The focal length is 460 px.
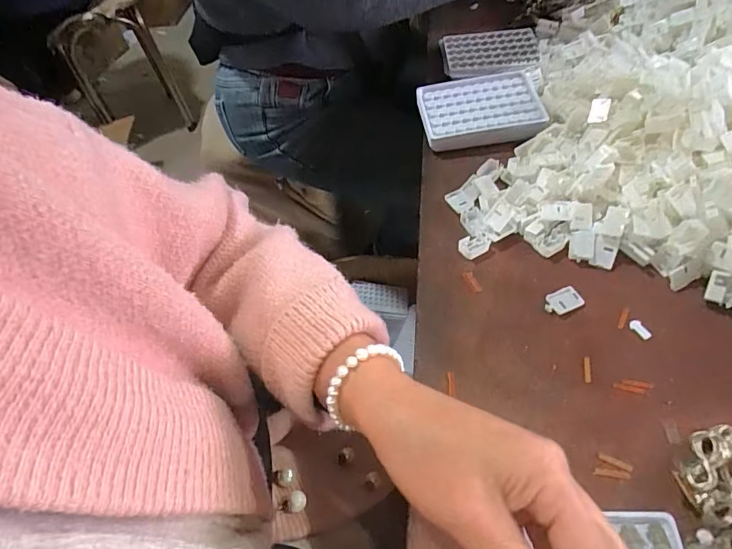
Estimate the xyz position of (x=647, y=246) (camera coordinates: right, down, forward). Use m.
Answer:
(0.250, -0.025, 0.405)

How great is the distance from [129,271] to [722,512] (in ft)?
1.25

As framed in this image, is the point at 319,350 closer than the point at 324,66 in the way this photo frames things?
Yes

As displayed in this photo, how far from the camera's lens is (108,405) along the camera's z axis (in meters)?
0.20

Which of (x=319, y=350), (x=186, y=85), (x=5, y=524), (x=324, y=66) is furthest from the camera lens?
(x=186, y=85)

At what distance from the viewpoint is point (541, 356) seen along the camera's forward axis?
369mm

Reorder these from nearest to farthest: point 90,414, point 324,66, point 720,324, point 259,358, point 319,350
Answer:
point 90,414 < point 319,350 < point 259,358 < point 720,324 < point 324,66

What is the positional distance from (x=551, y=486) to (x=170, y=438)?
17.7 centimetres

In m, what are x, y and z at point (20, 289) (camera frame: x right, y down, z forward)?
(-0.138, 0.006, 0.182)

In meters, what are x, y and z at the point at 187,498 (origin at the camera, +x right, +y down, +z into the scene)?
(-0.084, 0.105, 0.214)

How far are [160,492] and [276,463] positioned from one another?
0.661 ft

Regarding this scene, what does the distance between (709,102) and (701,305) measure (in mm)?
183

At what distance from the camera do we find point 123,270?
0.21 meters

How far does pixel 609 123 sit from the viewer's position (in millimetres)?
458

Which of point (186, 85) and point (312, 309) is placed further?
point (186, 85)

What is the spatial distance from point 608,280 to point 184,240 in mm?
354

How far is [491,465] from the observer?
204 mm

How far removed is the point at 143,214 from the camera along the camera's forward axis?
28.6 cm

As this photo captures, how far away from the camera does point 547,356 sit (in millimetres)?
369

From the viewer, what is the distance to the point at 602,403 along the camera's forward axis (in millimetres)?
345

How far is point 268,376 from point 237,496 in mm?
72

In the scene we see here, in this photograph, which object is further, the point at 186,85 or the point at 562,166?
the point at 186,85

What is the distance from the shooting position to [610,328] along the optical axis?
379 millimetres
